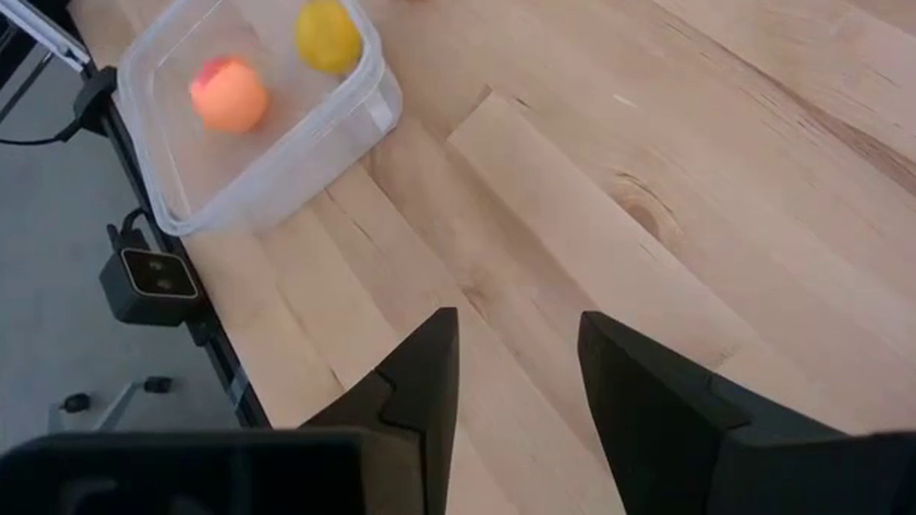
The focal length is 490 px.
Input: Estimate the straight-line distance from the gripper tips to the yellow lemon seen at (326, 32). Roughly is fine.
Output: 27 centimetres.
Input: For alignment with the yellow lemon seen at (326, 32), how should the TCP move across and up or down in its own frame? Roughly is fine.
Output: 10 centimetres to the left; 8 centimetres up.
